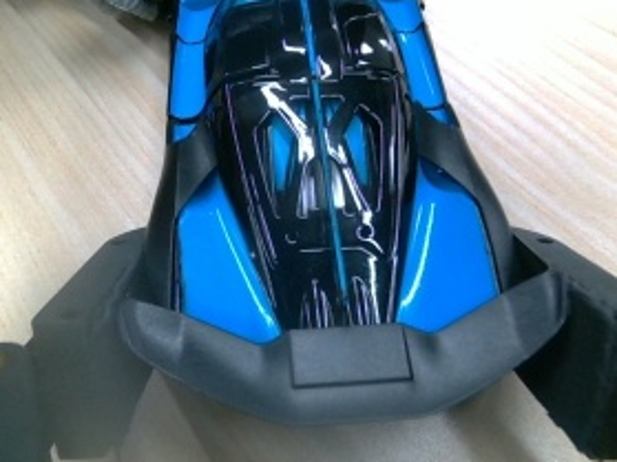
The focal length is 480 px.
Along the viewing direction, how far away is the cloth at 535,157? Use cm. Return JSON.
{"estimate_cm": null}
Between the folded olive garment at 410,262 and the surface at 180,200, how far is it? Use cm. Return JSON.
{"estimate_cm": null}
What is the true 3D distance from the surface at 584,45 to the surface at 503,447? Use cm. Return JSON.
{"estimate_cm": 12.6}
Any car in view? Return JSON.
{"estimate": true}
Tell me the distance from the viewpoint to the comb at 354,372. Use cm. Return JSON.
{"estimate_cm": null}
